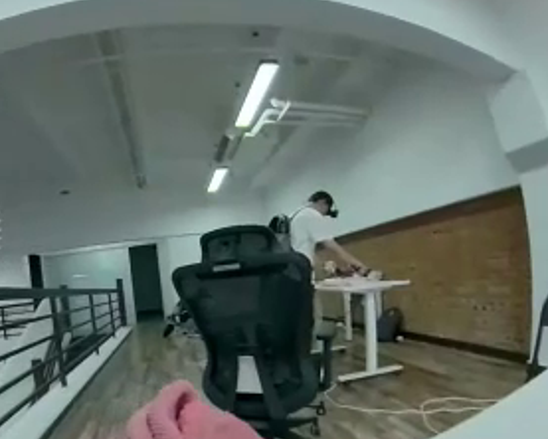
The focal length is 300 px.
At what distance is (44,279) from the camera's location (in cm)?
407.6

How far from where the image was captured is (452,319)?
281.7cm

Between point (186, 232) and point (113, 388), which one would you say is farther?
point (186, 232)

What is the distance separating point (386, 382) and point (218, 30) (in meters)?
3.389

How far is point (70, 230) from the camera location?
440.2 cm

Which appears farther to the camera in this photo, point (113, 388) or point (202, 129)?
point (202, 129)

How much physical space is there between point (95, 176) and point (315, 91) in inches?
154.71

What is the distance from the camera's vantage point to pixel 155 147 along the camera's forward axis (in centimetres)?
477.0

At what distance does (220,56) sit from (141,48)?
2.755ft

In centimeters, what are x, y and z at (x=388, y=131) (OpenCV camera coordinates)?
(130.5, -101.0, 355.7)

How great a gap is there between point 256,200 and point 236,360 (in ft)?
17.262

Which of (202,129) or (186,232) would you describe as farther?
(186,232)

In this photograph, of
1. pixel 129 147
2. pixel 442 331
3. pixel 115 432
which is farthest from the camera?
pixel 129 147

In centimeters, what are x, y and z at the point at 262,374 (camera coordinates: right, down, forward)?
(-1.9, 54.8, 98.2)

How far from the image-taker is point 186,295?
104.3 centimetres

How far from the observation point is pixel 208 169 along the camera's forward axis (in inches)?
233.29

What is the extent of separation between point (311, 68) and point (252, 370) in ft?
10.983

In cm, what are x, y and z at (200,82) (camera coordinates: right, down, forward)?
(-79.3, -169.3, 356.7)

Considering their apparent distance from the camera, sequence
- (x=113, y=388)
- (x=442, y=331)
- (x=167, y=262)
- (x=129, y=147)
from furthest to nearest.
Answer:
(x=167, y=262) → (x=129, y=147) → (x=442, y=331) → (x=113, y=388)

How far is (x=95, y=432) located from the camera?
4.001 ft

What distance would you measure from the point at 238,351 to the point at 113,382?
1979mm

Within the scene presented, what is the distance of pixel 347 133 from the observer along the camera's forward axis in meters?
4.217

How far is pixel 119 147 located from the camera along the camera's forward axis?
4.396 metres
